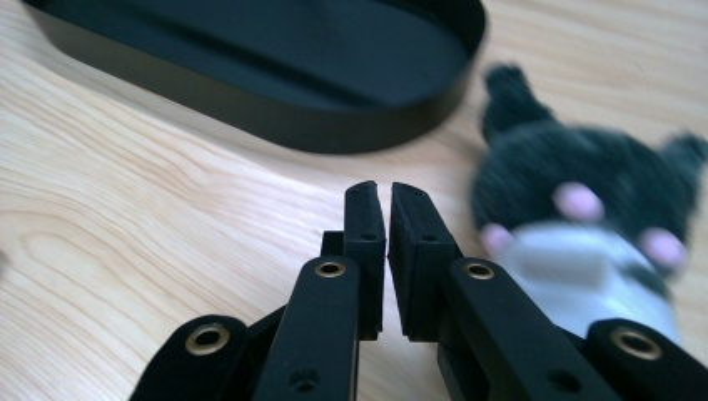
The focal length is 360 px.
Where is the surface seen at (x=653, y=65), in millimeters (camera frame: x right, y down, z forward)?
(184, -82, 221)

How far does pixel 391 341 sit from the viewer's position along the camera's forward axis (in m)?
0.13

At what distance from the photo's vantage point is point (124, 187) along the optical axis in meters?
0.16

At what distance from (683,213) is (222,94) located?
17.9 centimetres

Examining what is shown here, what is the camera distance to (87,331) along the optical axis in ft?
0.42

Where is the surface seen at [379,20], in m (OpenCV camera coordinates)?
(0.017, -0.118, 0.238)

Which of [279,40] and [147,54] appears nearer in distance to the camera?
[147,54]

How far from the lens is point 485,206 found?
5.14 inches

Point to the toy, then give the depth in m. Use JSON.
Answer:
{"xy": [586, 219], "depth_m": 0.106}

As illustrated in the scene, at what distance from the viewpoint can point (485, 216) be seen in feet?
0.43

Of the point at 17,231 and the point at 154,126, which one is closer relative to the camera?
the point at 17,231

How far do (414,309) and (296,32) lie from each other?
0.21 meters

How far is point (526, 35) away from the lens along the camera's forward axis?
0.24 metres

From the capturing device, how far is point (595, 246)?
3.93 inches

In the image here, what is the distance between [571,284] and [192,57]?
22.3 centimetres

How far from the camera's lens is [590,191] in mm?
110

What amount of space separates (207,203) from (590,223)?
0.473ft

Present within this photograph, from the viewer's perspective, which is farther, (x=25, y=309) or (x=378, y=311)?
(x=25, y=309)
